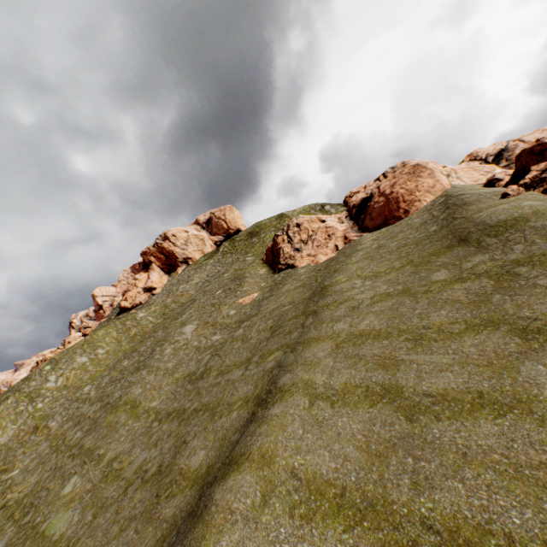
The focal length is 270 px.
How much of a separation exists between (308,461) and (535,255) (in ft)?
37.9

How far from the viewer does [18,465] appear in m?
19.8

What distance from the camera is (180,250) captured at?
6494cm

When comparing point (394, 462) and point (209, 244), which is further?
point (209, 244)

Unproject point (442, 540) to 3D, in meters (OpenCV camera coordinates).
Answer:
(3.07, 4.85, 4.97)

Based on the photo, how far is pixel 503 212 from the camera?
14.3 metres

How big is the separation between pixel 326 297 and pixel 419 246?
672 centimetres

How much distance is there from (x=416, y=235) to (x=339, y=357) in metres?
12.5

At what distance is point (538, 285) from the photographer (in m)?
9.63

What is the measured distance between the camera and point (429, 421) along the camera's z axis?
7078mm

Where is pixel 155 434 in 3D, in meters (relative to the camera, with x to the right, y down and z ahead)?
(-6.49, 8.90, 15.11)

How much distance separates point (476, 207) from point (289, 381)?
15.8m

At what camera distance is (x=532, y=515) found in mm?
4738

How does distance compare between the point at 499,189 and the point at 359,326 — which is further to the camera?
the point at 499,189

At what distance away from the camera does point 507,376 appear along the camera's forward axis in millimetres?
7324

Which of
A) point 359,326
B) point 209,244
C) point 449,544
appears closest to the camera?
point 449,544

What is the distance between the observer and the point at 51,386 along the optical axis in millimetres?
27812

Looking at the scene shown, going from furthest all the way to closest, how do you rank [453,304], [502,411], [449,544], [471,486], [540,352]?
[453,304] → [540,352] → [502,411] → [471,486] → [449,544]

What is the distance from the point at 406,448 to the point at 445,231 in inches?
554

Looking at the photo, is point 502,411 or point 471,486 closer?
point 471,486

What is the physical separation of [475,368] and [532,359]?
134 cm

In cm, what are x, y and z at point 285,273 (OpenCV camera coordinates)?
(148, -5, 3256)

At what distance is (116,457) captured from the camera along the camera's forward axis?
1491 cm
